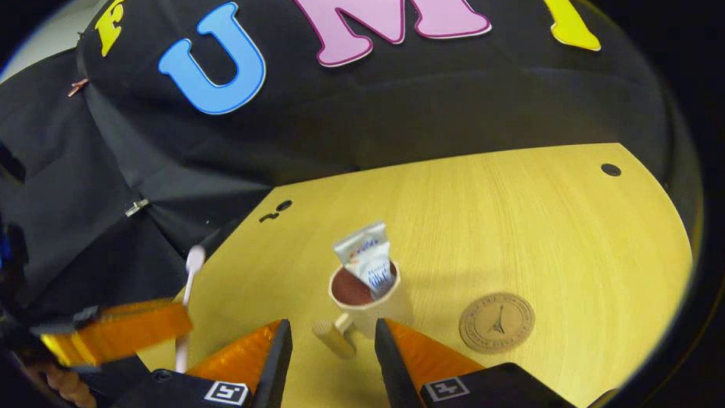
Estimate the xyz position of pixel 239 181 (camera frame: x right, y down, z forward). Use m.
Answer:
(-0.395, -0.086, 0.742)

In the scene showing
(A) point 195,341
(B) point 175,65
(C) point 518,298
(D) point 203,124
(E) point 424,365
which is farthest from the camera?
(D) point 203,124

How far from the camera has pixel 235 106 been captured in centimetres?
54.4

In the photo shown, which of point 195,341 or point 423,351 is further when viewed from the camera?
point 195,341

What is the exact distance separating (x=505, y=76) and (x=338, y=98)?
380mm

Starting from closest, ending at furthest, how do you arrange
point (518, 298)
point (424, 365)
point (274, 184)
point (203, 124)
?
point (424, 365), point (518, 298), point (203, 124), point (274, 184)

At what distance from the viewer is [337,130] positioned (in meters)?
0.597

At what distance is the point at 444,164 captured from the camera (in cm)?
58.9

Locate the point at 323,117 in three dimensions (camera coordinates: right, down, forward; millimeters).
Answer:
(-86, -238, 566)

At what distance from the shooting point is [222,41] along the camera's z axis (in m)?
0.401

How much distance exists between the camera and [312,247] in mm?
488

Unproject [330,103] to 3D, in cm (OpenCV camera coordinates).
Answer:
(-6.4, -26.5, 53.3)

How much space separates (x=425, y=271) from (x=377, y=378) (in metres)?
0.178

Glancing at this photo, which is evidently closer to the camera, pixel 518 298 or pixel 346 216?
pixel 518 298

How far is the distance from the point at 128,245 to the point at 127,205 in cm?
18.2

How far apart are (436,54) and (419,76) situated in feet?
0.233

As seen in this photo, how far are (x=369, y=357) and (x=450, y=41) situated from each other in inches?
23.52

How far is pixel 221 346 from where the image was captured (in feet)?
0.998

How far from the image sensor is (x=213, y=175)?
714 mm

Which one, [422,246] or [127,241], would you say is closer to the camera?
[422,246]

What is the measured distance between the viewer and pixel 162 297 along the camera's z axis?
722 mm

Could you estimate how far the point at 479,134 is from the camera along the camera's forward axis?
1.752ft

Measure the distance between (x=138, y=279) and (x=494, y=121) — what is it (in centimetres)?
130.4
